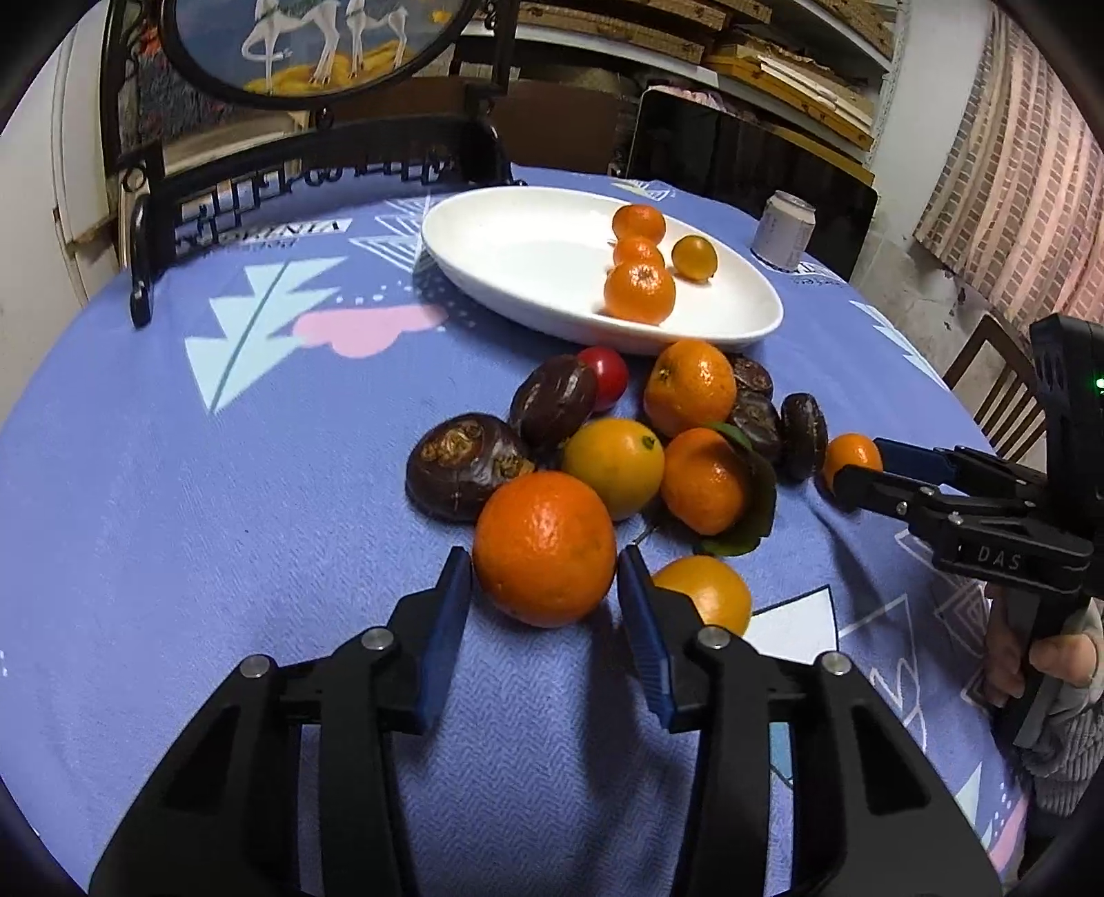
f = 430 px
The real-world width of the large round orange at (546,546) is close to 4.0 cm.
For the white plate at (530,253) versus the mandarin at (707,481), the deeper object is the white plate.
Along the camera's viewing axis, the large round orange at (546,546) is 10.4 cm out.
The distance from the camera to the can at (787,222) is 37.6 cm.
